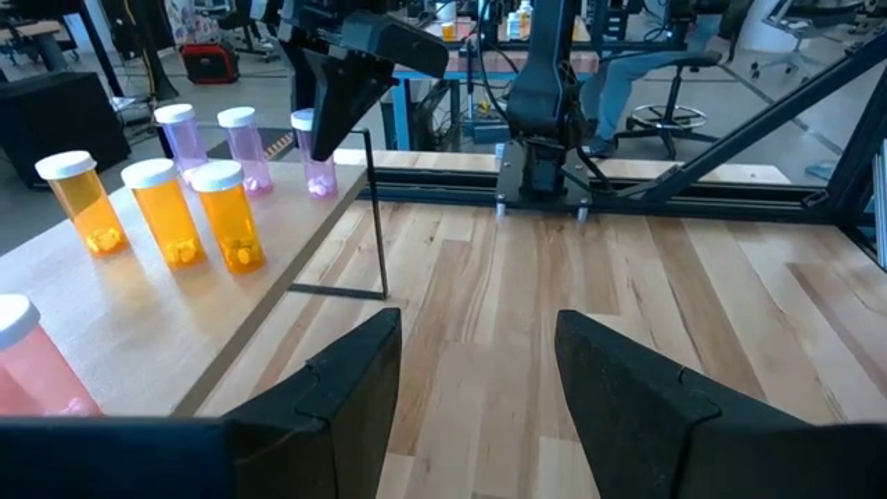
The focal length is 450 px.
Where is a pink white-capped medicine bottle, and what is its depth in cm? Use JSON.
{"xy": [239, 117], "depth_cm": 32.4}
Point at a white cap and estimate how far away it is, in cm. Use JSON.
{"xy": [63, 165], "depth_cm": 25.9}
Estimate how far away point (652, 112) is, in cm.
284.3
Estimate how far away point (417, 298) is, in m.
0.470
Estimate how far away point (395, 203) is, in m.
0.647
